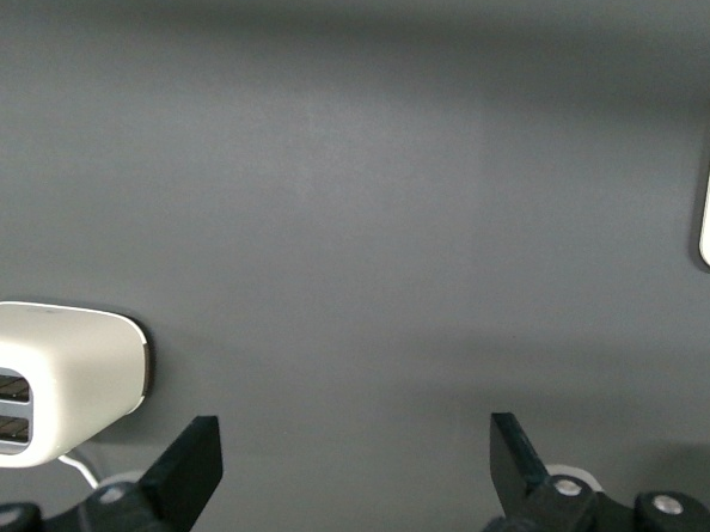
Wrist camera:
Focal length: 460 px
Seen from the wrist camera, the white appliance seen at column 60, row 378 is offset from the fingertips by 31.0 centimetres left.
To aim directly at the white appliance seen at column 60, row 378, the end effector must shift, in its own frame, down.
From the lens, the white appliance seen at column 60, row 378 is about 45.1 centimetres away.
